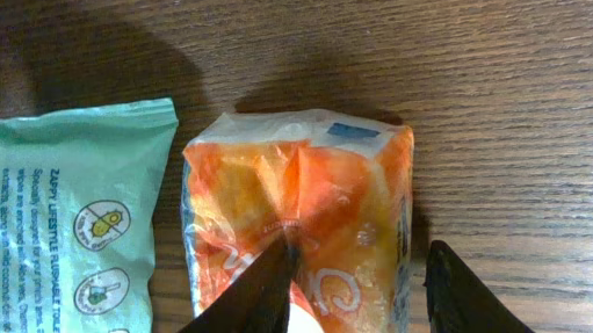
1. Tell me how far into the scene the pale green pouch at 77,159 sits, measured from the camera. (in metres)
0.094 meters or so.
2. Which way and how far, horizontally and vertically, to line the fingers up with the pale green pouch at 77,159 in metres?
Needs 0.069 meters left and 0.024 meters up to point at the pale green pouch at 77,159.
